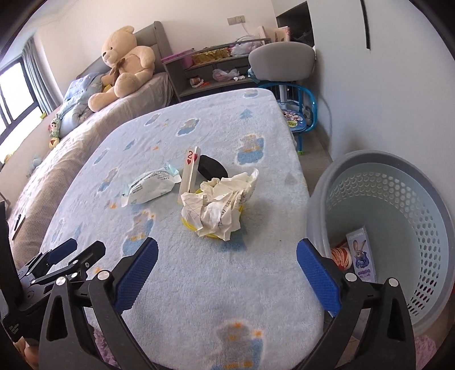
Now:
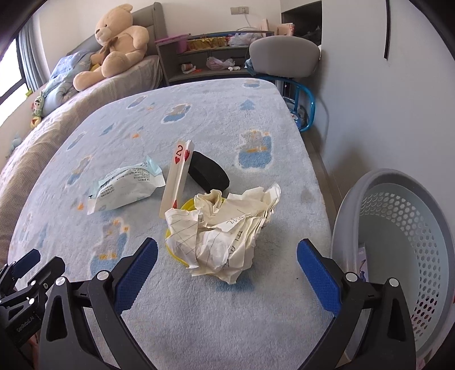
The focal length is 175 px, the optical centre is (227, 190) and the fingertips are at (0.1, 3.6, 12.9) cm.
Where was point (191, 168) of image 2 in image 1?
[199, 167]
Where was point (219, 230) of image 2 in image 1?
[215, 200]
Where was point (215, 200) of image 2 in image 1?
[215, 185]
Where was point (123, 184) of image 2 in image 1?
[149, 183]
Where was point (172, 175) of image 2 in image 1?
[186, 173]
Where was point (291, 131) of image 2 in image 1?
[281, 131]
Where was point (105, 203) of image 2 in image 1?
[136, 198]
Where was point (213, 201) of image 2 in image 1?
[214, 185]
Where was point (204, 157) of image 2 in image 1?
[209, 158]
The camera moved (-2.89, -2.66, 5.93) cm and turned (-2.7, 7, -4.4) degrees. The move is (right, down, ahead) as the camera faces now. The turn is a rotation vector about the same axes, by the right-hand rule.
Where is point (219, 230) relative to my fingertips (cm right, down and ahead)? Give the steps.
Same point in image 1: (215, 200)
Lens distortion: small
Corrected for the turn = (215, 200) rotated by (2.7, -7, 4.4) degrees = (193, 190)
Shift in y = 190 − 230 = -40 px
Pixels from centre = 190 − 190 = 0 px
Depth = (focal length × move down − pixels from centre × move ahead) ÷ shift = (175 × (-2.66) − 0 × 5.93) ÷ (-40) = (-465.5 − 0) ÷ (-40) = -465.5 ÷ (-40) = 11.6 cm
Right of the camera = (x − centre x) × depth ÷ focal length = (219 − 227) × 11.6 ÷ 175 = -0.5 cm
Down from the camera = (y − centre y) × depth ÷ focal length = (230 − 190) × 11.6 ÷ 175 = 2.7 cm
Offset = (right, down, depth) − fingertips = (-0.5, 2.7, 11.6) − (0.1, 3.6, 12.9) = (-0.6, -0.9, -1.3) cm
Is that point where the fingertips would close? maybe
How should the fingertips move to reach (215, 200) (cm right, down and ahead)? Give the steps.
Same point in image 1: (215, 185)
Lens distortion: small
Corrected for the turn = (215, 185) rotated by (2.7, -7, 4.4) degrees = (194, 175)
Shift in y = 175 − 200 = -25 px
Pixels from centre = 175 − 190 = -15 px
Depth = (focal length × move down − pixels from centre × move ahead) ÷ shift = (175 × (-2.66) − (-15) × 5.93) ÷ (-25) = (-465.5 − (-88.95)) ÷ (-25) = -376.55 ÷ (-25) = 15.1 cm
Right of the camera = (x − centre x) × depth ÷ focal length = (215 − 227) × 15.1 ÷ 175 = -1.0 cm
Down from the camera = (y − centre y) × depth ÷ focal length = (200 − 190) × 15.1 ÷ 175 = 0.9 cm
Offset = (right, down, depth) − fingertips = (-1.0, 0.9, 15.1) − (0.1, 3.6, 12.9) = (-1.1, -2.7, 2.2) cm
Is that point where the fingertips would close? no
